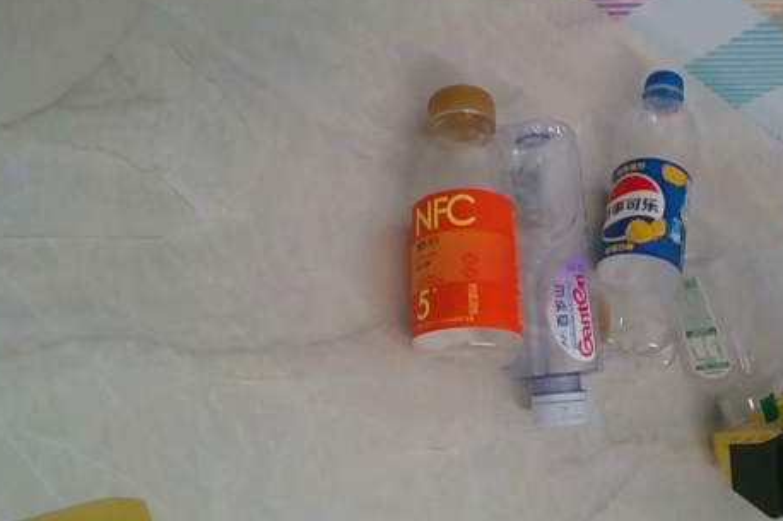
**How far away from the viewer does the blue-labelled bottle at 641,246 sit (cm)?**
About 43.1 cm.

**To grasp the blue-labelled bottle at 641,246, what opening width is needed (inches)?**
About 2.1 in.

